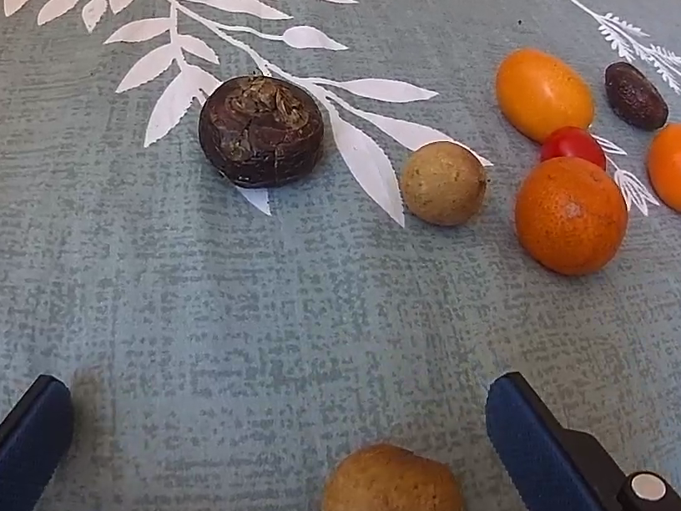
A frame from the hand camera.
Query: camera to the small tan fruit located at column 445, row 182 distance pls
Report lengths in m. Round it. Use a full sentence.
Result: From the viewpoint of this photo, the small tan fruit located at column 445, row 182 is 0.15m away.
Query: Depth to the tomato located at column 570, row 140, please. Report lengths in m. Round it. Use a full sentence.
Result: The z-distance from the camera to the tomato located at column 570, row 140 is 0.17m.
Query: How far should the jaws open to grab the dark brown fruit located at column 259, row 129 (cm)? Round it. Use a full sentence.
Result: The width across the dark brown fruit located at column 259, row 129 works out to 4cm.
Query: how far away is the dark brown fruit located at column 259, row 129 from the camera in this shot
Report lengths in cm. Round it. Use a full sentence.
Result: Relative to the camera, the dark brown fruit located at column 259, row 129 sits at a depth of 15cm.
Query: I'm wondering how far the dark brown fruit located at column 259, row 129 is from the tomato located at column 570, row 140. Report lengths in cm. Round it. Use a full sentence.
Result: The distance of the tomato located at column 570, row 140 from the dark brown fruit located at column 259, row 129 is about 12cm.
